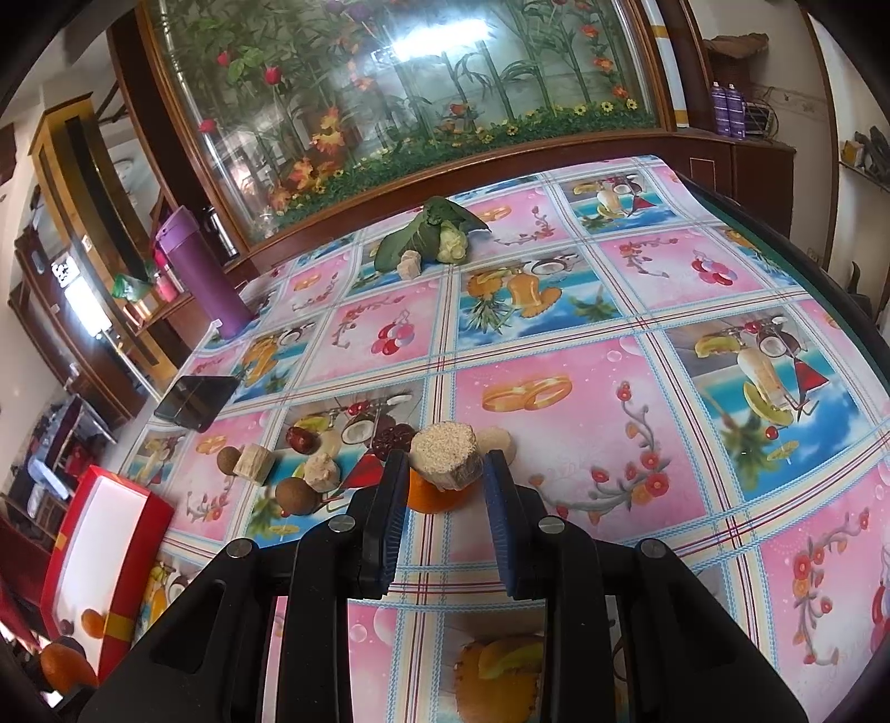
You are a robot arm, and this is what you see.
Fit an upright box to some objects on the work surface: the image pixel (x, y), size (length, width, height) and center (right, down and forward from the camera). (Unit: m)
1. brown round fruit: [294, 496], [0.026, 0.017, 0.020], [-0.088, 0.083, 0.181] m

